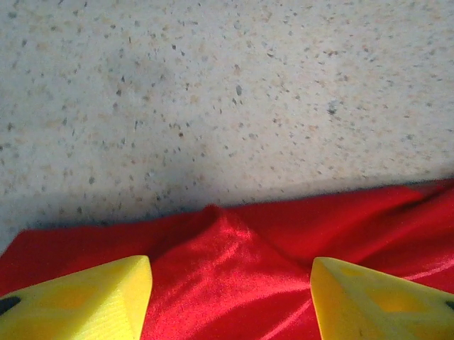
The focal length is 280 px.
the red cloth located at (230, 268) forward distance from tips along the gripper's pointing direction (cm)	3.6
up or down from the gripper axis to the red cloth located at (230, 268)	down
